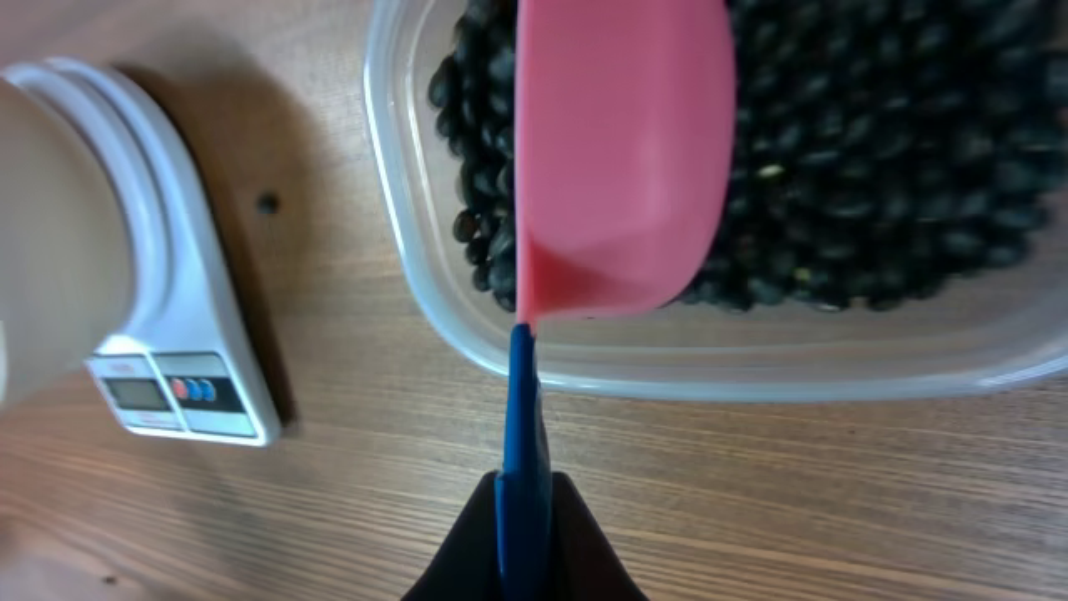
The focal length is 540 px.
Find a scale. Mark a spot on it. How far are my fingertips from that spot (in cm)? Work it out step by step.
Where the fingertips would meet: at (527, 498), depth ≈ 9.5 cm
Scale: at (176, 373), depth ≈ 31.4 cm
Ahead = object depth − fingertip depth = 31.4 − 9.5 = 21.9 cm
Right of the fingertips ≈ -20.6 cm
Down from the fingertips ≈ 0.8 cm
Total distance = √(ahead² + right² + down²) = √(21.9² + (-20.6)² + 0.8²) = 30.1 cm
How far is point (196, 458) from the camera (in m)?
0.374
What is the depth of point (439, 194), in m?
0.152
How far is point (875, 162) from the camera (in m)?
0.123
